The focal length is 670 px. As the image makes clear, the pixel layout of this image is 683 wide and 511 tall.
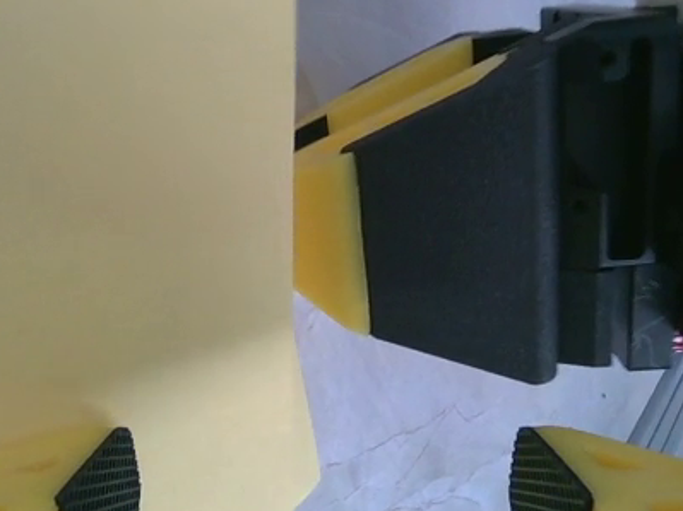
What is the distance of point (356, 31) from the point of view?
19.7 centimetres

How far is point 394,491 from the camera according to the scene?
243 millimetres

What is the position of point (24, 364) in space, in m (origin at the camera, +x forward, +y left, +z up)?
(0.125, 0.059, -0.020)

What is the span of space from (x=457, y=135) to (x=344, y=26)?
0.10 meters

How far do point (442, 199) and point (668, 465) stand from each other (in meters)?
0.05

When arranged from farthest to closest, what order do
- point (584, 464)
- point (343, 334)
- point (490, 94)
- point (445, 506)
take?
point (445, 506) > point (343, 334) > point (490, 94) > point (584, 464)

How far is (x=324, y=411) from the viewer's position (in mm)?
205

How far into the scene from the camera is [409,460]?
249 mm

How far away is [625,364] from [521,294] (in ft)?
0.10

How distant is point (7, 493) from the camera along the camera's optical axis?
71 mm

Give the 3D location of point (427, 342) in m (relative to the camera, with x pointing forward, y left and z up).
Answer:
(0.127, -0.016, -0.016)

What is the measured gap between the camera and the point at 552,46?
111mm

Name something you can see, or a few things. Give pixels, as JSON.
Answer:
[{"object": "paper", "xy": [38, 137]}]

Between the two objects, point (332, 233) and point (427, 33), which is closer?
point (332, 233)

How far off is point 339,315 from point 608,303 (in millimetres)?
50

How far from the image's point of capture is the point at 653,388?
529mm

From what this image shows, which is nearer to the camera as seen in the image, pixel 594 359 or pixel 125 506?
pixel 125 506

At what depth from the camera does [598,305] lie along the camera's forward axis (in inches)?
4.93
